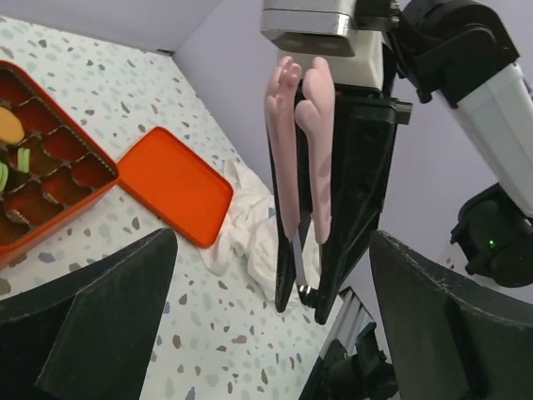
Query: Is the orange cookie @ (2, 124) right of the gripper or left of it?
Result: left
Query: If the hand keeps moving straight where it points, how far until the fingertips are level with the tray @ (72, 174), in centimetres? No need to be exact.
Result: 19
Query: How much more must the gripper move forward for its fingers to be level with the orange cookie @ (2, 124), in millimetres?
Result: 206
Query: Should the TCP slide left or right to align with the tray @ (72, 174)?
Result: left
